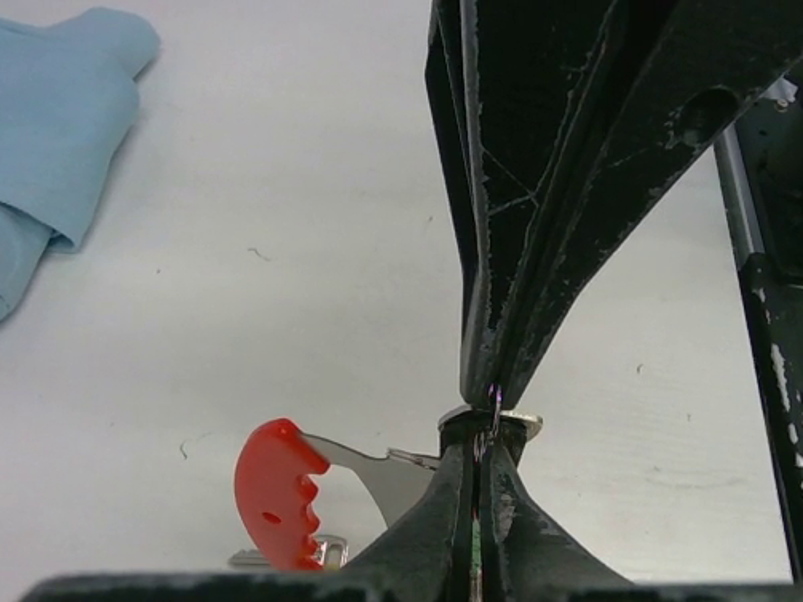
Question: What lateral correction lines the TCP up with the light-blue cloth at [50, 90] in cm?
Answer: 26.1 cm to the left

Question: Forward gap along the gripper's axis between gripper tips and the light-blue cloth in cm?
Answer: 29.6 cm

